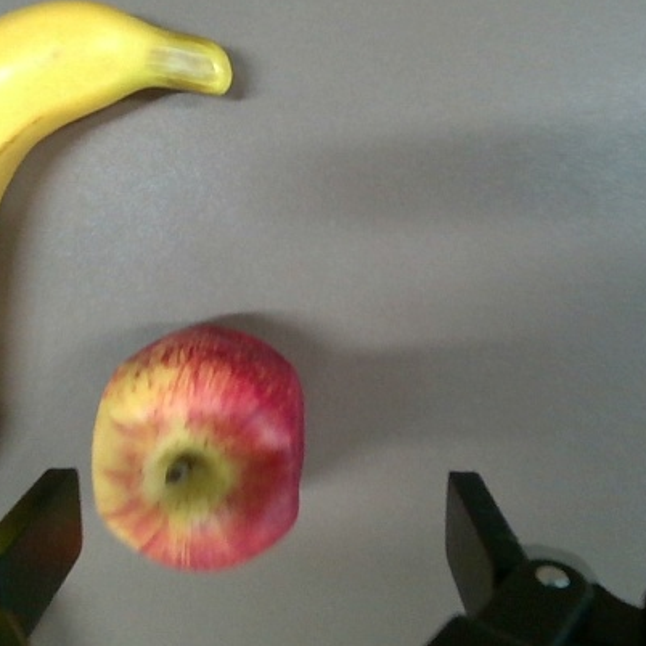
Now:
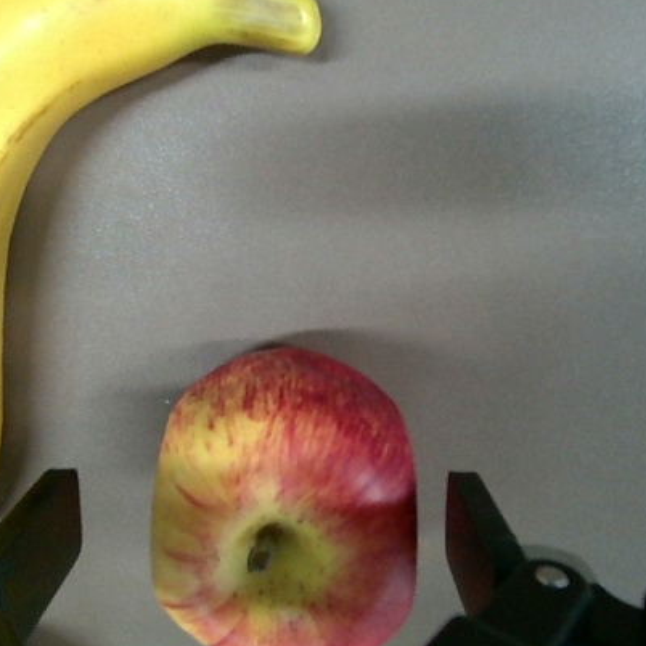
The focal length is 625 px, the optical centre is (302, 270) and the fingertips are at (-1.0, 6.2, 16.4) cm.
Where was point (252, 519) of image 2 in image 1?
[168, 442]
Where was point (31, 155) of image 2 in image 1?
[5, 173]
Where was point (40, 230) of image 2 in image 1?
[14, 234]
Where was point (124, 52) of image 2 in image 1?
[76, 94]
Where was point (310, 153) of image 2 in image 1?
[230, 172]
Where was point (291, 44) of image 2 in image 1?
[207, 88]
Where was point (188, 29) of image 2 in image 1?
[126, 77]
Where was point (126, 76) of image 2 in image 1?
[79, 112]
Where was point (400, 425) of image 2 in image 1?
[290, 376]
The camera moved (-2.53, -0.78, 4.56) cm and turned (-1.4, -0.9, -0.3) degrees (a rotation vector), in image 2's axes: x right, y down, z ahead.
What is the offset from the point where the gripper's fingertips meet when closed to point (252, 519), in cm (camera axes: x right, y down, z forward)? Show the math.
Match in image 1: (168, 442)
Lens distortion: small
Without the rotation = (168, 442) rotated by (1.4, 0.9, 0.3) degrees = (178, 424)
Shift in y = 424 − 519 = -95 px
Pixels from centre = 424 − 270 = 154 px
Depth = (focal length × move down − pixels from centre × move ahead) ÷ shift = (625 × (-0.78) − 154 × 4.56) ÷ (-95) = (-487.5 − 702.24) ÷ (-95) = -1189.74 ÷ (-95) = 12.5 cm
Right of the camera = (x − centre x) × depth ÷ focal length = (252 − 302) × 12.5 ÷ 625 = -1.0 cm
Down from the camera = (y − centre y) × depth ÷ focal length = (519 − 270) × 12.5 ÷ 625 = 5.0 cm
From the fingertips = (right, down, depth) − fingertips = (-1.0, 5.0, 12.5) − (-1.0, 6.2, 16.4) = (0.0, -1.2, -3.9) cm
Would closing now pinch that exact spot? maybe
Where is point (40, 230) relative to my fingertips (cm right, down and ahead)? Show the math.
Match in image 1: (14, 234)
Lens distortion: small, but the shift is too small to rely on once the turn is undone
Estimated depth ≈ 19.1 cm
Right of the camera = (x − centre x) × depth ÷ focal length = (40 − 302) × 19.1 ÷ 625 = -8.0 cm
Down from the camera = (y − centre y) × depth ÷ focal length = (230 − 270) × 19.1 ÷ 625 = -1.2 cm
From the fingertips = (right, down, depth) − fingertips = (-8.0, -1.2, 19.1) − (-1.0, 6.2, 16.4) = (-7.0, -7.4, 2.7) cm
Would closing now pinch that exact spot? no
